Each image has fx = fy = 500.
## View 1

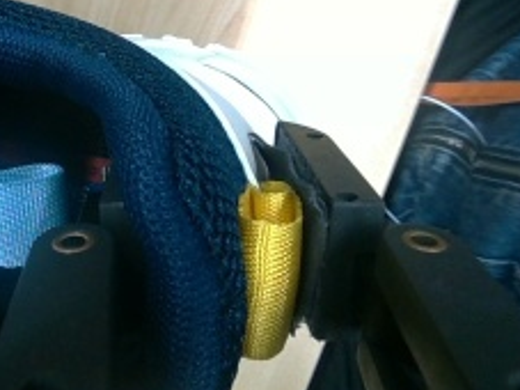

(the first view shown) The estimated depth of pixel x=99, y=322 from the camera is 0.060 m.
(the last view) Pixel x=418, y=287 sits 0.071 m from the camera.
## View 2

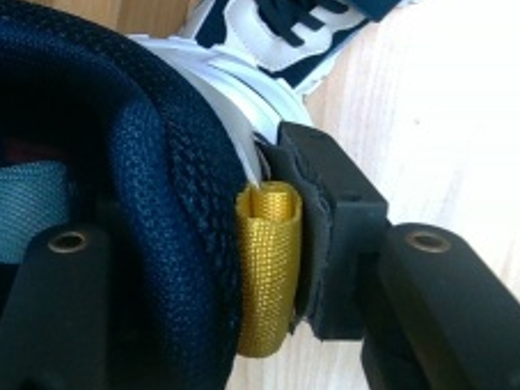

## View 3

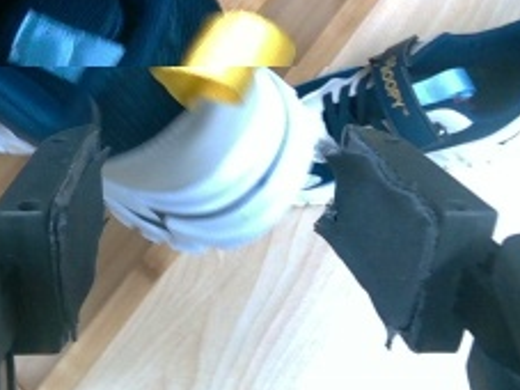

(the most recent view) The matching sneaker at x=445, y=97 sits 0.353 m from the camera.
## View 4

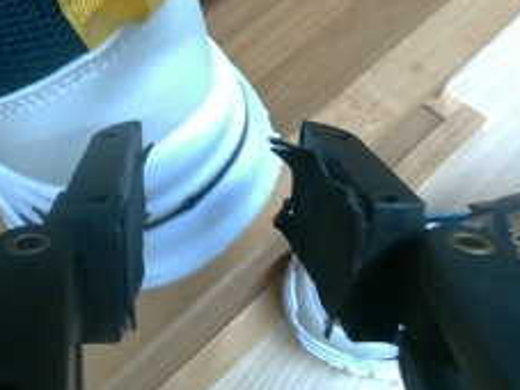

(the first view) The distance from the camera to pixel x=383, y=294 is 0.080 m.
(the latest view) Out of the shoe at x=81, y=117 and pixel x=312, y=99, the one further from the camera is pixel x=312, y=99.
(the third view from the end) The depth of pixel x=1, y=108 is 0.092 m.
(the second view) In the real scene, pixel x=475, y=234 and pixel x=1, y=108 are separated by 0.321 m, point to point.
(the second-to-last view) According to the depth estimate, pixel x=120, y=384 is 0.371 m from the camera.
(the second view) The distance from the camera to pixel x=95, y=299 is 0.064 m.
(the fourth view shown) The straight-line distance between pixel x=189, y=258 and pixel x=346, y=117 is 0.073 m.
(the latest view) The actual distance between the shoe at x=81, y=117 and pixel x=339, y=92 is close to 0.094 m.
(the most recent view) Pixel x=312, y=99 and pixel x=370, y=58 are 0.027 m apart.
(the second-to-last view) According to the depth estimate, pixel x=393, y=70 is 0.320 m from the camera.
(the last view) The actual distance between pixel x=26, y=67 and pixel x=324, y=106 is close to 0.099 m.
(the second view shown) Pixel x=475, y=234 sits 0.348 m from the camera.
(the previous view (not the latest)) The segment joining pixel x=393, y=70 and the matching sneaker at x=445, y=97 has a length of 0.055 m.
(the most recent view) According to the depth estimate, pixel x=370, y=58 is 0.179 m from the camera.
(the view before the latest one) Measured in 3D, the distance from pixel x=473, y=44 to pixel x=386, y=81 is 0.072 m.
